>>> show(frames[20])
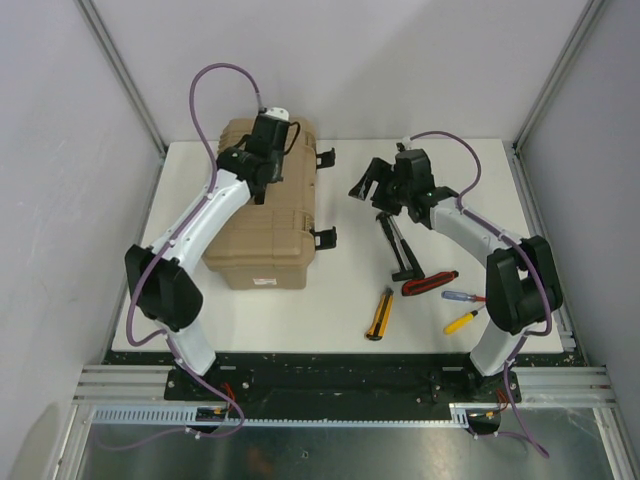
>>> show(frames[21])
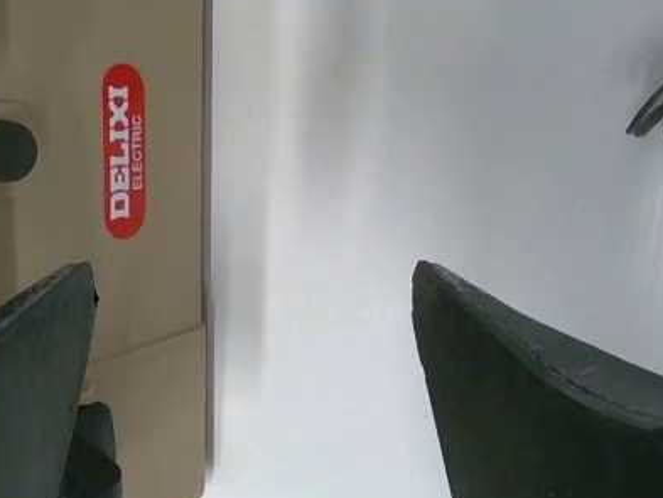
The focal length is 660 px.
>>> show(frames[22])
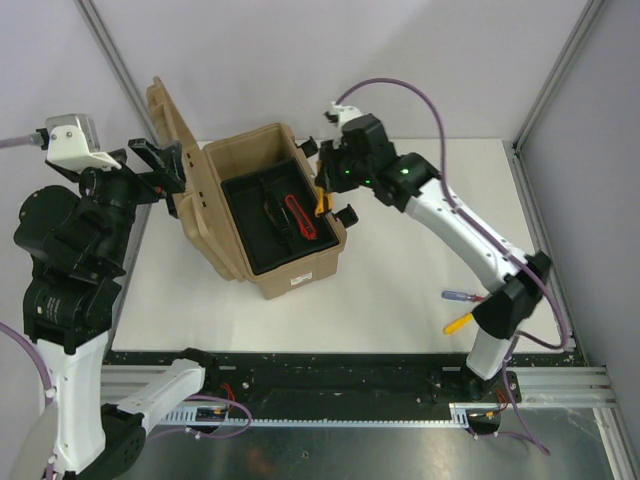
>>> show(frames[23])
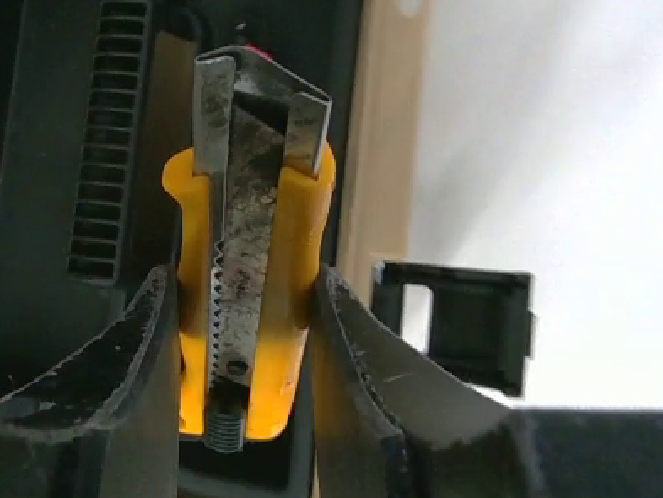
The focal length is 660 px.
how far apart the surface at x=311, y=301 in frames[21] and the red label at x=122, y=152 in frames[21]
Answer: about 113 mm
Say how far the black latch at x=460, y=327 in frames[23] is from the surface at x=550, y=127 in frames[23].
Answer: about 188 mm
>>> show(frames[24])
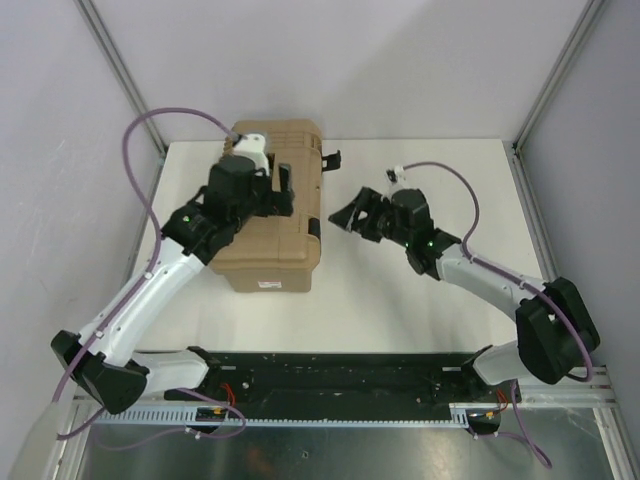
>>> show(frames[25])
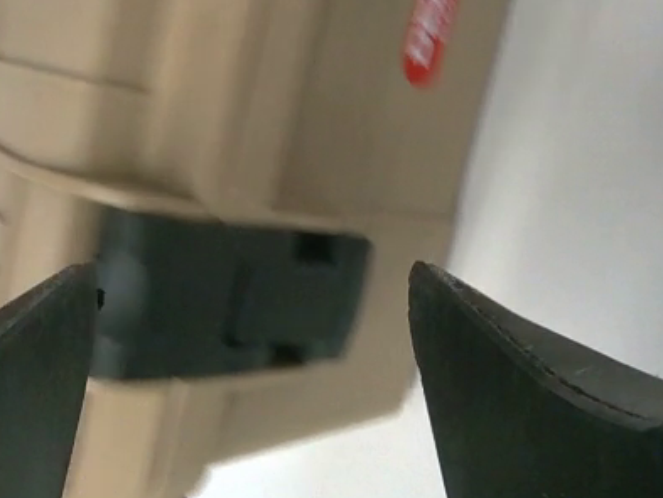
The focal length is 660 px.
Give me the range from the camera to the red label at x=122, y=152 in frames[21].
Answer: about 280 mm
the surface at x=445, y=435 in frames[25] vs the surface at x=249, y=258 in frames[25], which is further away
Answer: the surface at x=249, y=258 in frames[25]
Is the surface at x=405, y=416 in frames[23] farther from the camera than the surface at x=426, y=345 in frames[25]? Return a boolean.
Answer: false
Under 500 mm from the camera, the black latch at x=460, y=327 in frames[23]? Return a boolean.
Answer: true
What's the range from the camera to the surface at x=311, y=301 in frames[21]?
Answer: about 320 mm
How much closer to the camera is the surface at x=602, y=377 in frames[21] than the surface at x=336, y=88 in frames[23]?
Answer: 175 mm
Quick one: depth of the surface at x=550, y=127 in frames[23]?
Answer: about 416 mm
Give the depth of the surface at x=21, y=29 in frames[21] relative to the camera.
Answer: about 228 mm
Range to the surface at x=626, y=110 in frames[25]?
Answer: about 282 mm
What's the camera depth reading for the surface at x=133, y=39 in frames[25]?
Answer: about 186 mm
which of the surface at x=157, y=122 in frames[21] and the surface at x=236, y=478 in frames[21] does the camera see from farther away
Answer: the surface at x=236, y=478 in frames[21]
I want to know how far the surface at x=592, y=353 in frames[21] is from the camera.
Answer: about 98 mm
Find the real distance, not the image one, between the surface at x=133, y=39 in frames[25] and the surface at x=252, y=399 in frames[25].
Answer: about 141 mm
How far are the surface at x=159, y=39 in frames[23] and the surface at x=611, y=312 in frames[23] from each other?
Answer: about 299 mm
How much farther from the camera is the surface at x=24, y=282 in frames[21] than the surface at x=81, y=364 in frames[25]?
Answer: 110 mm
